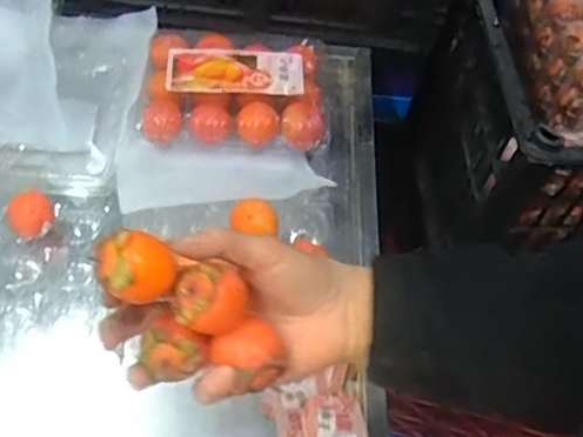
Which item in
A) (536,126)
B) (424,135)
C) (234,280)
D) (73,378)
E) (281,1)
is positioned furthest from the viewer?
(424,135)

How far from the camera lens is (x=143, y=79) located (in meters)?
0.694

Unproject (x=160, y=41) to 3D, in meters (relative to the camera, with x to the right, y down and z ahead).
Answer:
(-0.136, -0.184, 0.709)

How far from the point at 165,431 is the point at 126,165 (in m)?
0.248

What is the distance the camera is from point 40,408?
0.564 m

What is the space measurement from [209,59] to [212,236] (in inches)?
13.48

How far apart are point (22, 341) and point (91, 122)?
8.89 inches

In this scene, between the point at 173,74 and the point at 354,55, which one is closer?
the point at 173,74

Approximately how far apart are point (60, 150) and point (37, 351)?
202mm

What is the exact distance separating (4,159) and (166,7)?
0.249m

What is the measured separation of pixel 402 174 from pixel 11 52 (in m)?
0.554

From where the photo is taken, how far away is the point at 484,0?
30.07 inches

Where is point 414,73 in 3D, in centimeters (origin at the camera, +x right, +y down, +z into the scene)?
(14.7, -17.5, 83.6)

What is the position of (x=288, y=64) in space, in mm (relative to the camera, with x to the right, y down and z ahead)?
(-3, -157, 699)

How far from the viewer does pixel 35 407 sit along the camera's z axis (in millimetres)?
563

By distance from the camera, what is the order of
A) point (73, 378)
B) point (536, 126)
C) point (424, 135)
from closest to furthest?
point (73, 378) < point (536, 126) < point (424, 135)

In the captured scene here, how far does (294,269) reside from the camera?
1.337 feet

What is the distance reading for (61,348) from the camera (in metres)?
0.580

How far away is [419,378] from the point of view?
0.413 meters

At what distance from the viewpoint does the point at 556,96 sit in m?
0.904

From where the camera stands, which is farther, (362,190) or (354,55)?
(354,55)

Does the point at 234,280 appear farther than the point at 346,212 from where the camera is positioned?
No

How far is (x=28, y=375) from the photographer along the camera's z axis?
1.875ft
